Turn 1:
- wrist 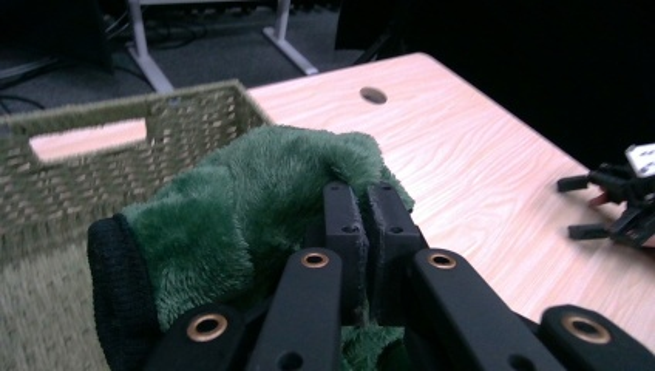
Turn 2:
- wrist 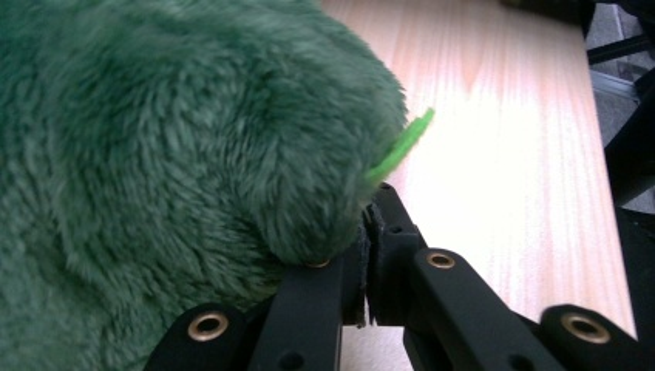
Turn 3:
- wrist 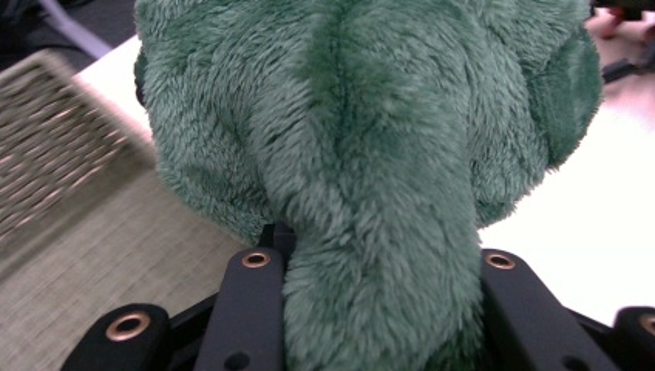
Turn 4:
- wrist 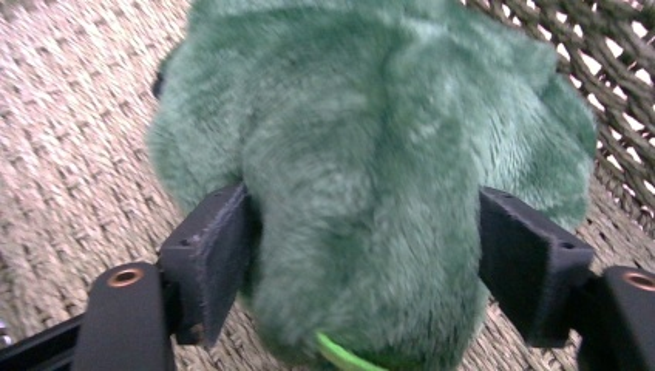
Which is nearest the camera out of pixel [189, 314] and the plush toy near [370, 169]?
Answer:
Pixel [189, 314], it seems.
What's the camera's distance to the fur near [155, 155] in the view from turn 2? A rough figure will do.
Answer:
Its depth is about 67mm.
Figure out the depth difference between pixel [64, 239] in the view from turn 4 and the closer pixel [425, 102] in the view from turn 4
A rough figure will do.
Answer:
59mm more distance.
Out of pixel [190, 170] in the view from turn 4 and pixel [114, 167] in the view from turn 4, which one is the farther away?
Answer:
It would be pixel [114, 167] in the view from turn 4.
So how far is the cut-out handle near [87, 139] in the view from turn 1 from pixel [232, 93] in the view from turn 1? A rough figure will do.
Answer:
It comes to 196mm.
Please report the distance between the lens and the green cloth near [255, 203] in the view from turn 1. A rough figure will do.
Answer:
Around 110mm.
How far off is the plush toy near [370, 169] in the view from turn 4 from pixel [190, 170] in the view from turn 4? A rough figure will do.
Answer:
Just about 57mm.
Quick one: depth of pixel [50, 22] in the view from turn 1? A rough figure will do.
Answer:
Depth: 1233mm.
